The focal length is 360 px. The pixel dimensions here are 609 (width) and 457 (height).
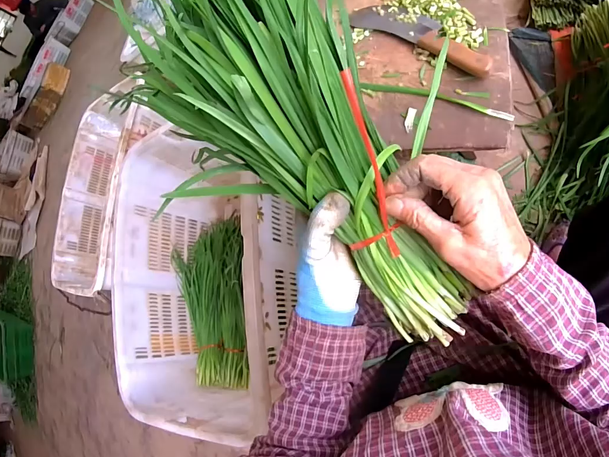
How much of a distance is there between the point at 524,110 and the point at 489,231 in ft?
2.22

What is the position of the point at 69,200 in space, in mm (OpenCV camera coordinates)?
(-908, -110, 1156)

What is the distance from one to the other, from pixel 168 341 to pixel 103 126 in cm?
88.9

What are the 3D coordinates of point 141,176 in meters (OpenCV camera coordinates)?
(-0.455, -0.144, 0.915)

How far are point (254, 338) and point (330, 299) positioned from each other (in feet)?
0.93

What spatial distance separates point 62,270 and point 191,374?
66.0 cm

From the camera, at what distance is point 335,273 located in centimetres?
31.8

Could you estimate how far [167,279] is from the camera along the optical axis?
3.103ft

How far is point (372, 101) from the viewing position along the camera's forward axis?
0.48 meters

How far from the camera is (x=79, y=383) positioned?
59.82 inches

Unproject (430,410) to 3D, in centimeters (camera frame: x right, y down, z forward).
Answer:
(10.1, 15.3, 26.0)

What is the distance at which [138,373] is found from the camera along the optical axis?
780 mm

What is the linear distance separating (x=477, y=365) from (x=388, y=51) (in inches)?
17.89

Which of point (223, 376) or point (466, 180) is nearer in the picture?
point (466, 180)

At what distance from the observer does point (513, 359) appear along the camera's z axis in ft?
1.11

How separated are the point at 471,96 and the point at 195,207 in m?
0.88

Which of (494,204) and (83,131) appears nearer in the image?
(494,204)

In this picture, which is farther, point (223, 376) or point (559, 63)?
point (223, 376)

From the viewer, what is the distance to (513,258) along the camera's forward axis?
212 mm

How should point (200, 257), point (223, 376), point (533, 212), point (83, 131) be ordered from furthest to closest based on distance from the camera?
point (83, 131)
point (200, 257)
point (223, 376)
point (533, 212)

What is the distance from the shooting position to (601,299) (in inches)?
10.70

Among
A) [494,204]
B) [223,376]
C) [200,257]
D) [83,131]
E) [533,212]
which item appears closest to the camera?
[494,204]

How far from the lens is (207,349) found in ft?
2.98
